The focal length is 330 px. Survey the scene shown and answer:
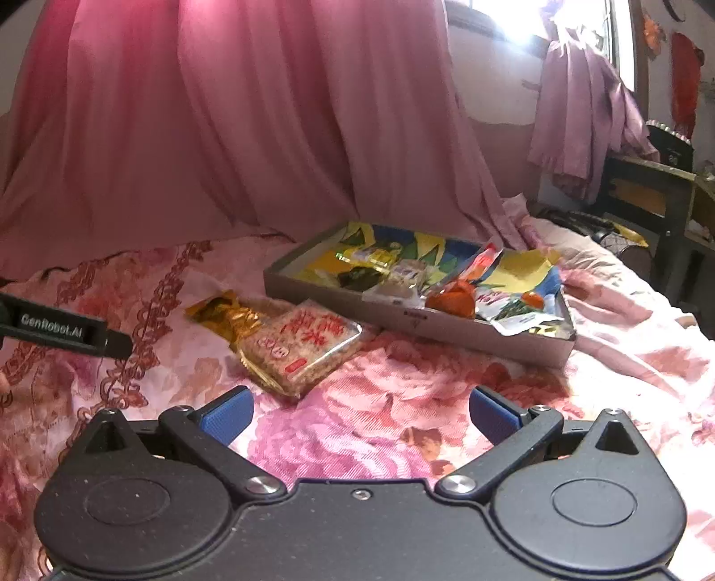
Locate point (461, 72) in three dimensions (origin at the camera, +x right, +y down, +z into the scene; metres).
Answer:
(0.247, -0.582, 0.649)

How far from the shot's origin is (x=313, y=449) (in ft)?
0.721

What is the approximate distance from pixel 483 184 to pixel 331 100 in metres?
0.358

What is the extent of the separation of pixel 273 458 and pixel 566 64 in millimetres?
1082

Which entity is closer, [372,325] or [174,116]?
[372,325]

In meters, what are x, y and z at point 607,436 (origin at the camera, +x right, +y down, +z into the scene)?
(0.071, 0.037, 0.071)

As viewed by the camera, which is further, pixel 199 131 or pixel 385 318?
pixel 199 131

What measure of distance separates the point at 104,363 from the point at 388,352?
285 mm

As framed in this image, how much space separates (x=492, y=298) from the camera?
1.150ft

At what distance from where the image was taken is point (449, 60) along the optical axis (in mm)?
503

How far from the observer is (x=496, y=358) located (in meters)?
0.323

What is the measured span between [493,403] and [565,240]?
56.8 cm

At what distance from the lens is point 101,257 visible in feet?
1.422

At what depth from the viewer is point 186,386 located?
0.853ft

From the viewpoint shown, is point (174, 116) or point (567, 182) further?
point (567, 182)

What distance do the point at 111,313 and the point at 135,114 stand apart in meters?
0.459

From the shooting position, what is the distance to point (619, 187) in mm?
732

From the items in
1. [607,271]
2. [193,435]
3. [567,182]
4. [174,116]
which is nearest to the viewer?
[193,435]

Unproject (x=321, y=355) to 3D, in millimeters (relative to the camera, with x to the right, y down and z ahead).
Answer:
(-36, 42, 295)

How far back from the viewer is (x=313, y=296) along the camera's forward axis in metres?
0.369

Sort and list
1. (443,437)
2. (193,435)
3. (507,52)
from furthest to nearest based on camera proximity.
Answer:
(507,52)
(443,437)
(193,435)

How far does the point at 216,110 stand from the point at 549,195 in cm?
89.2

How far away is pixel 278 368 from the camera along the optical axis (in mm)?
273
